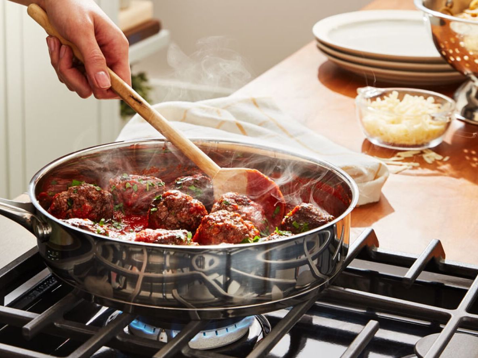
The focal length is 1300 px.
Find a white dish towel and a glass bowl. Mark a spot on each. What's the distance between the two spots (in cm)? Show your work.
White dish towel: pixel (263, 132), depth ≈ 155.2 cm
Glass bowl: pixel (403, 118), depth ≈ 157.9 cm
Difference in the image plane ≈ 17.5 cm
Depth difference = 157.9 - 155.2 = 2.7 cm
Straight-line distance = √(difference in the image plane² + depth difference²) = √(17.5² + 2.7²) = 17.7 cm
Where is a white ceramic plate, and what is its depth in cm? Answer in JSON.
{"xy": [399, 74], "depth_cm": 177.8}
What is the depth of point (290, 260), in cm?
105.2
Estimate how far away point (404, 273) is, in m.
1.218
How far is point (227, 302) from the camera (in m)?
1.051
